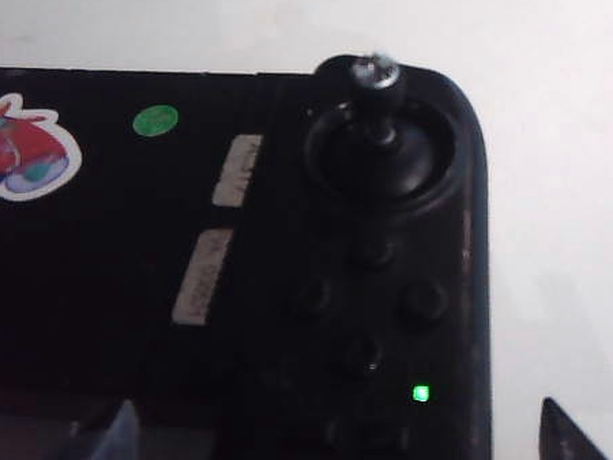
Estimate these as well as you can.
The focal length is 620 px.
In the image, the sideways direction toward the red cartoon sticker for the gripper is left.
Since the remote control won't move, the red cartoon sticker must go to the right in the image to meet it.
Toward the red cartoon sticker, the remote control must move in the image in this vertical direction: up.
